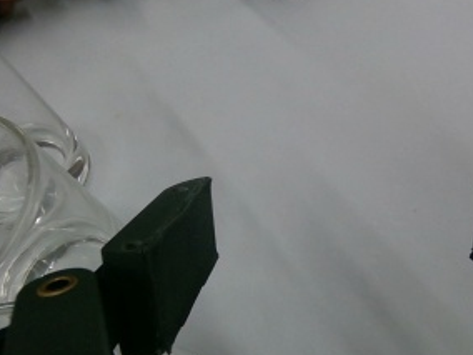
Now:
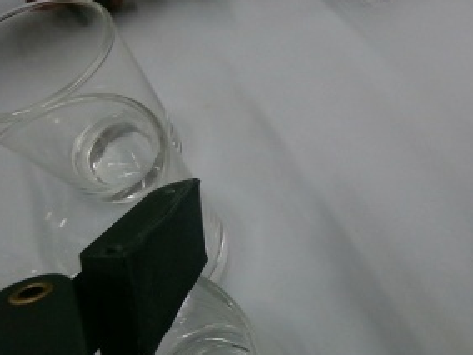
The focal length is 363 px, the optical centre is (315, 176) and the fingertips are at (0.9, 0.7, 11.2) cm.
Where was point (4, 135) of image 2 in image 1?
out of view
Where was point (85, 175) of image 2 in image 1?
out of view
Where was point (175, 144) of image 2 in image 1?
[82, 161]
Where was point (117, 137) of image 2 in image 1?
[9, 161]
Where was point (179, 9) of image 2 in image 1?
[80, 13]
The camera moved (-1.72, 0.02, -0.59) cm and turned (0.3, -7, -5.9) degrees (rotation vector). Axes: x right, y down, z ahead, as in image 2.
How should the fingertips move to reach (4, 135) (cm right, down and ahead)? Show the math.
Match in image 1: out of view, so can't triangulate
Estimated depth ≈ 15.4 cm
Right of the camera ≈ -13.4 cm
Down from the camera ≈ -1.7 cm
Offset = (right, down, depth) - fingertips = (-13.4, -1.7, 15.4) - (0.9, 0.7, 11.2) = (-14.3, -2.4, 4.2) cm
Between the fingers? no
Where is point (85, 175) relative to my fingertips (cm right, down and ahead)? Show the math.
Match in image 1: out of view, so can't triangulate
Estimated depth ≈ 20.4 cm
Right of the camera = (x - centre x) · depth / focal length = (85 - 315) · 20.4 / 363 = -12.9 cm
Down from the camera = (y - centre y) · depth / focal length = (175 - 176) · 20.4 / 363 = -0.1 cm
Offset = (right, down, depth) - fingertips = (-12.9, -0.1, 20.4) - (0.9, 0.7, 11.2) = (-13.8, -0.8, 9.2) cm
Between the fingers? no
